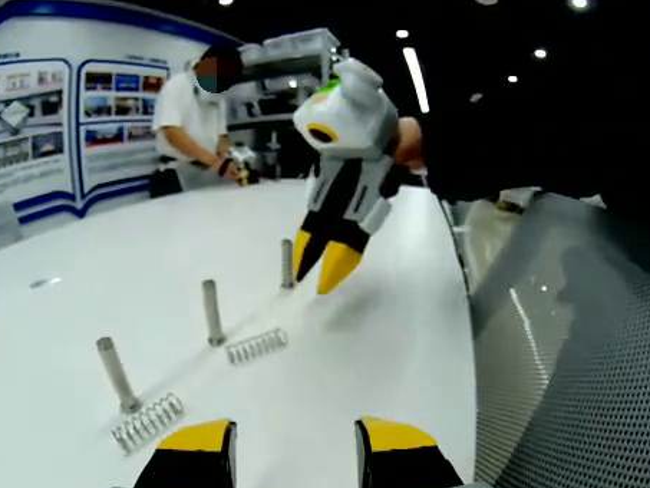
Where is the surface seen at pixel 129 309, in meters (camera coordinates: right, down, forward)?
(-0.219, 0.069, 0.286)

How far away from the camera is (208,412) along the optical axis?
167 millimetres

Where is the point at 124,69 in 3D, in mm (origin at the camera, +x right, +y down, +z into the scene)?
(-1536, -1484, 1765)

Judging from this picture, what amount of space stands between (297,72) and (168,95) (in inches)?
68.38

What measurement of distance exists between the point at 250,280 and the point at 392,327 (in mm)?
190

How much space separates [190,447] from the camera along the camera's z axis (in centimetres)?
7.2

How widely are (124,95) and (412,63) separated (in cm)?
389.8

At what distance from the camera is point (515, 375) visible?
19.9 centimetres

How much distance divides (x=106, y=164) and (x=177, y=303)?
7.410 ft

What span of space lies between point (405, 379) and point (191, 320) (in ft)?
0.683

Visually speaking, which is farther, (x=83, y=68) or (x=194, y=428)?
(x=83, y=68)

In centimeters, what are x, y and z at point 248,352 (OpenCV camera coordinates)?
(-6.2, 8.9, 23.4)

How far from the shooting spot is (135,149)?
2084 millimetres

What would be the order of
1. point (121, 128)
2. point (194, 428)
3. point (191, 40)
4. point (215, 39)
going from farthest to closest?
1. point (215, 39)
2. point (191, 40)
3. point (121, 128)
4. point (194, 428)

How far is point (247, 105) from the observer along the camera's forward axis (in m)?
2.562

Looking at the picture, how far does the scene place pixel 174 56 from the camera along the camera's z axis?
2201mm

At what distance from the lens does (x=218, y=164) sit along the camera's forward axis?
4.172 feet

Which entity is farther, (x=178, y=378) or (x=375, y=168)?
(x=375, y=168)

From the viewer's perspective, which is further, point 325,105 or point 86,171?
point 86,171

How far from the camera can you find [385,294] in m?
0.350

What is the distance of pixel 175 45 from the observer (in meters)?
2.172

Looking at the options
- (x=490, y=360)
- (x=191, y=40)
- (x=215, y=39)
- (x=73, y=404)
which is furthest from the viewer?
(x=215, y=39)

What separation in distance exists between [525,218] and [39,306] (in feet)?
2.063
